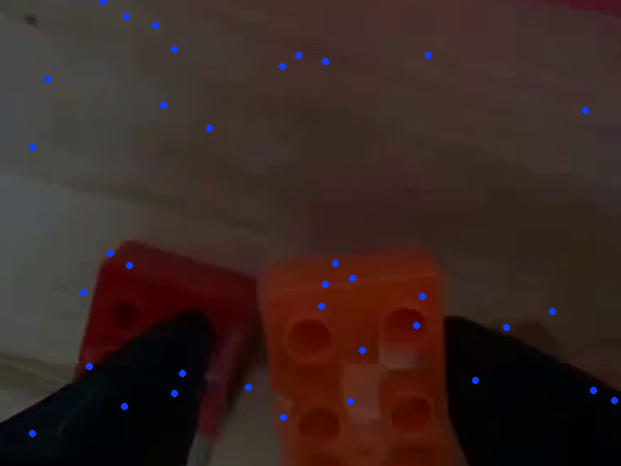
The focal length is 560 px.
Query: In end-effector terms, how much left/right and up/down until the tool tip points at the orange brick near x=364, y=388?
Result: 0.005 m right; 0.002 m down
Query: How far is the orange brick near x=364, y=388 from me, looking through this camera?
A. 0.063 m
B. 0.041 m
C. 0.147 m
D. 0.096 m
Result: D. 0.096 m
